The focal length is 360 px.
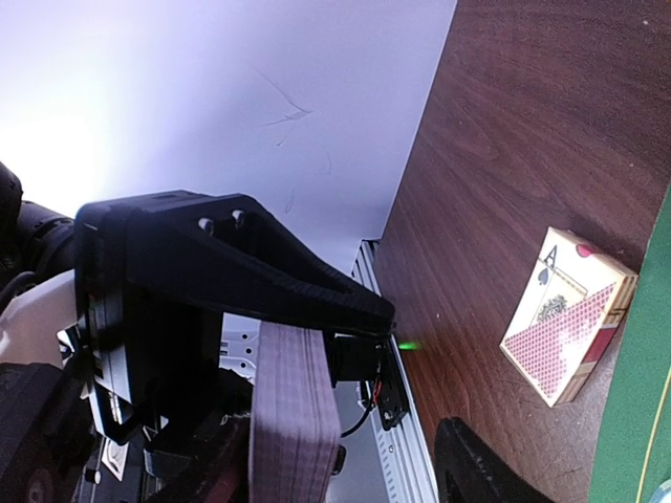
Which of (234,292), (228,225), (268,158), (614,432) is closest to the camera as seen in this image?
(234,292)

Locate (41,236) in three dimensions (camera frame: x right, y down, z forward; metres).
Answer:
(-0.135, -0.006, 0.120)

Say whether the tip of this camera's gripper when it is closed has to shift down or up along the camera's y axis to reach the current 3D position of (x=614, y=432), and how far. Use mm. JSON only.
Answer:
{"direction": "down", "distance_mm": 46}

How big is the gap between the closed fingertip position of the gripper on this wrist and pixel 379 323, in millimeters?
36

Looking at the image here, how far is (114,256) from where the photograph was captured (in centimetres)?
8.8

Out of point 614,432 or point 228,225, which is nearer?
point 228,225

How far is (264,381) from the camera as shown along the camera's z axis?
70 mm

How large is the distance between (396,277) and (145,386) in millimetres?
394

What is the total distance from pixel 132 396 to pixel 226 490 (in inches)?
2.22

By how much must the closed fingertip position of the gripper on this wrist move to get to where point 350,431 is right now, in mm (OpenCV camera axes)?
(14, 238, 429)

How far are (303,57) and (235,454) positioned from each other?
0.458m

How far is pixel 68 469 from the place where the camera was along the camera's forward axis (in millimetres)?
61

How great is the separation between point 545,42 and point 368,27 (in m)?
0.252

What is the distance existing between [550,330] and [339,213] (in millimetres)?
436

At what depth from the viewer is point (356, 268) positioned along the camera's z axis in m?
0.650

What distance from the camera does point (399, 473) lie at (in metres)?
0.374

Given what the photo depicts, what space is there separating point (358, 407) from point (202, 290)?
529 mm

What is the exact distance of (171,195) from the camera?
12.8 cm

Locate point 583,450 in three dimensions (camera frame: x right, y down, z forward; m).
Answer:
(0.147, 0.122, 0.156)

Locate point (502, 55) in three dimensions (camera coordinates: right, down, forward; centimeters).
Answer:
(14.7, -17.6, 26.7)

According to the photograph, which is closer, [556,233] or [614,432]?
[614,432]

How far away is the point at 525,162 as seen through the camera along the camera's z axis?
0.800 ft

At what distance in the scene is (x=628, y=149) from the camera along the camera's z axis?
5.97 inches

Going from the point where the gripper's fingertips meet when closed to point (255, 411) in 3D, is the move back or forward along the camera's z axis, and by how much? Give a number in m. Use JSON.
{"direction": "back", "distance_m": 0.031}

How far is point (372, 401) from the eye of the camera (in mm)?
471

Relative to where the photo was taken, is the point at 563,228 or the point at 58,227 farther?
the point at 563,228

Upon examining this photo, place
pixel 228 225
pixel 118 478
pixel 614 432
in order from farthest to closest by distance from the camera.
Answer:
pixel 118 478
pixel 614 432
pixel 228 225
